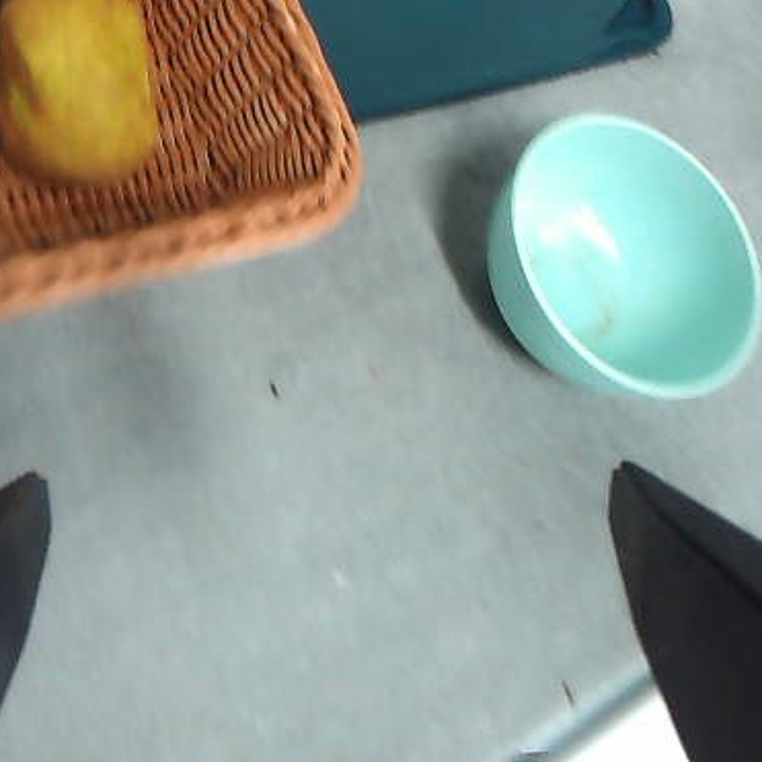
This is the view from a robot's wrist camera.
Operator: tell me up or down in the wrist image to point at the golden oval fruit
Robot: up
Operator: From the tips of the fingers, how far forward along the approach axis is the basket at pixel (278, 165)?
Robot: 23.3 cm
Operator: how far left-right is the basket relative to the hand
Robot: 2.2 cm left
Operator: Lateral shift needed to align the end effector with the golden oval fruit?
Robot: 8.6 cm left
